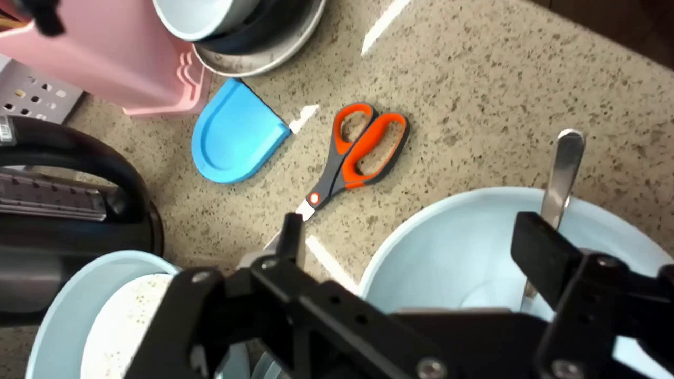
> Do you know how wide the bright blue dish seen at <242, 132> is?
around 0.101 meters
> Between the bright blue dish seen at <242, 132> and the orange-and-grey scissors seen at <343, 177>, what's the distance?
around 0.138 meters
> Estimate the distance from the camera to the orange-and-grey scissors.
around 0.347 meters
